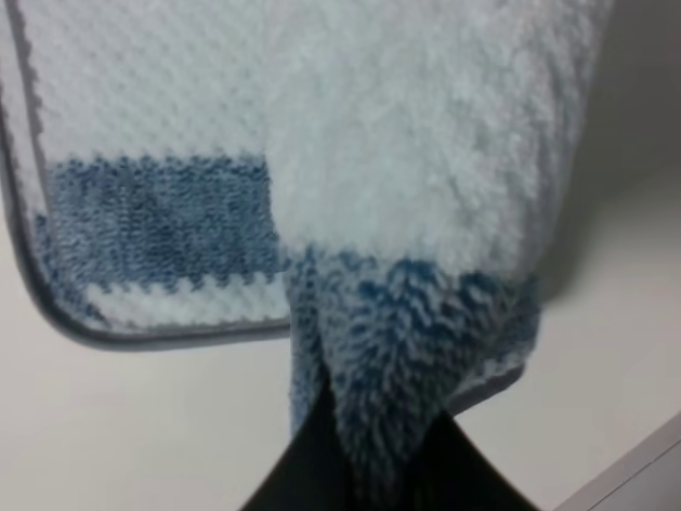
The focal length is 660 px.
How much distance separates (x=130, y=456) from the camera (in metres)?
0.270

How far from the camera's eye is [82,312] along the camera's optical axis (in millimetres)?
249

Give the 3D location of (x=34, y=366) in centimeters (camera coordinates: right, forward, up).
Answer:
(-12.2, 26.6, -4.4)

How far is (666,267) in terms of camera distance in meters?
0.225

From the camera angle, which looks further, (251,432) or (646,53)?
(251,432)

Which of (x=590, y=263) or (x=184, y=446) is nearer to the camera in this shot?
(x=590, y=263)

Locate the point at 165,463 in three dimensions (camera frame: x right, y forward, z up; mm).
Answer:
(-71, 269, -84)

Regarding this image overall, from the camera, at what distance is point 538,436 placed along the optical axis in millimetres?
245

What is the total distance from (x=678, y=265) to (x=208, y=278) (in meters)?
0.161

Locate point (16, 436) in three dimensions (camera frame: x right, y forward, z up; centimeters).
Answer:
(-13.3, 27.5, -7.5)

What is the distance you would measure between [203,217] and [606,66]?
142 millimetres

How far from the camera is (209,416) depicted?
0.261 meters

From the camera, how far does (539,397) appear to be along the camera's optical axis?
24.1cm

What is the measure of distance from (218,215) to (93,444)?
0.378ft

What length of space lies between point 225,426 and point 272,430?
1.9 cm

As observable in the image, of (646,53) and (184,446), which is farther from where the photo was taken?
(184,446)

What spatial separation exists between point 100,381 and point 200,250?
76 millimetres

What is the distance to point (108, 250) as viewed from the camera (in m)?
0.236

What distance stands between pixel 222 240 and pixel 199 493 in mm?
110

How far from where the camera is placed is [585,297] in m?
0.230

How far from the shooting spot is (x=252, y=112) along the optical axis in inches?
8.64
